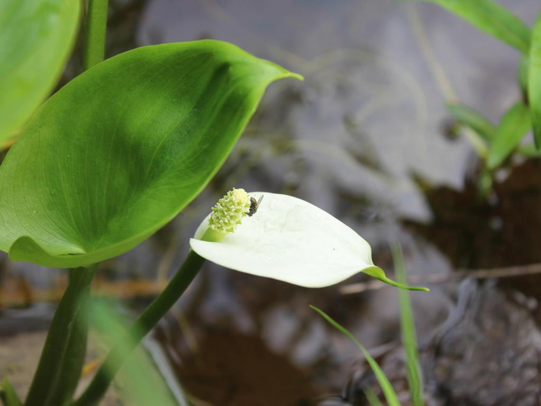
(1) Out of the narrow green leaf at (509, 134) and pixel (141, 61), which one is the farther away?
Solution: the narrow green leaf at (509, 134)
(2) Distance between the narrow green leaf at (509, 134) and pixel (44, 290) please
Use centimeters.
Solution: about 17.0 centimetres
(3) Find out if pixel (202, 51) is farther than 7 centimetres from the camera
Solution: yes
(4) Is pixel (236, 343) less than 10 centimetres away from where the picture was taken?
Solution: no
(5) Give the depth of pixel (44, 290) relative to the camera. Use centimeters.
Solution: about 27.1 centimetres
